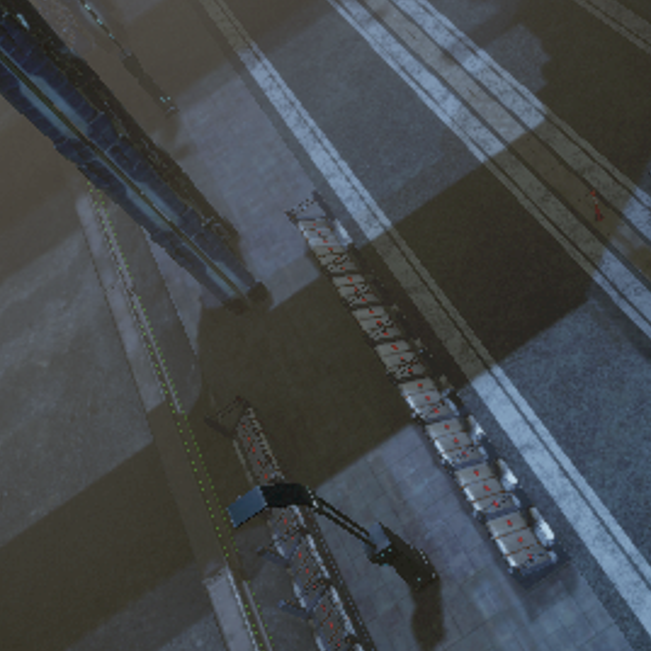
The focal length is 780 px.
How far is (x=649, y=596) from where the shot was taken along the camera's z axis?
13.0m

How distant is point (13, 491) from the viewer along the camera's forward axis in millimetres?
22519

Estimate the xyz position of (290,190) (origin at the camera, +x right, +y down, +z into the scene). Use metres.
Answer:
(-0.88, -3.82, 22.13)

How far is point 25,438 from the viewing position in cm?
2336

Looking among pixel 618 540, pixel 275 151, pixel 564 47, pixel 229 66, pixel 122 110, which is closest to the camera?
pixel 618 540

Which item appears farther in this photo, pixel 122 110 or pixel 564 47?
pixel 564 47

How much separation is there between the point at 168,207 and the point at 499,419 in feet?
27.7

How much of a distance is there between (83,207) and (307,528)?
1535cm

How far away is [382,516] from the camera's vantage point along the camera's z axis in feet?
52.6

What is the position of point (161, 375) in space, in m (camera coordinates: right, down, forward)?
(-4.37, 1.36, 21.99)

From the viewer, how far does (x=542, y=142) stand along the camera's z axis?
19.0m

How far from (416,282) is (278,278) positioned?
3.99 meters

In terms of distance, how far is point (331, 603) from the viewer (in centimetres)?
1437

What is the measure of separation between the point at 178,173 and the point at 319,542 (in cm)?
977

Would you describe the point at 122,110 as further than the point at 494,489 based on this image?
Yes

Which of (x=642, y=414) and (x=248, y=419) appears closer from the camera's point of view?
(x=642, y=414)

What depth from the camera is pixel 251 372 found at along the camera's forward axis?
19.5m

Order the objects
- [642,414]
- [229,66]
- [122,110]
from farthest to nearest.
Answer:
[229,66] > [122,110] > [642,414]

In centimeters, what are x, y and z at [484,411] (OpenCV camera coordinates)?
(341, 181, 1613)

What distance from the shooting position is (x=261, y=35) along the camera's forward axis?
2661 cm

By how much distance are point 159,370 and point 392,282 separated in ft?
24.0

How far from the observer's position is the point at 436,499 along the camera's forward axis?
51.4 ft

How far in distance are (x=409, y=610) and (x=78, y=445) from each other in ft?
37.3
